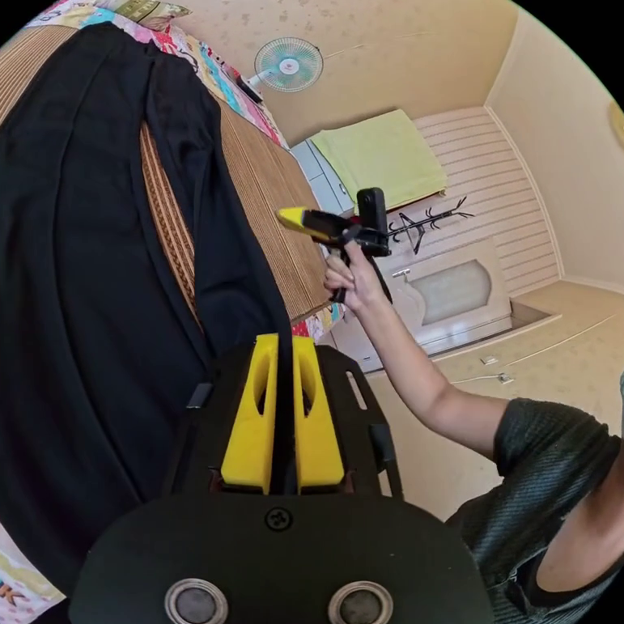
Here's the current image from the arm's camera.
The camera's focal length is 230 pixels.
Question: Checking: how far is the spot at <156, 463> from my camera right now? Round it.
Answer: 0.14 m

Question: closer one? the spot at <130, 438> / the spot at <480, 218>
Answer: The spot at <130, 438>

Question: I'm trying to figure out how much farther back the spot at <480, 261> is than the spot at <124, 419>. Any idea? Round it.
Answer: 2.06 m

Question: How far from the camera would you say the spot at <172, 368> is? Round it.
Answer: 0.20 m

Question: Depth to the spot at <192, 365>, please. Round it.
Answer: 0.22 m

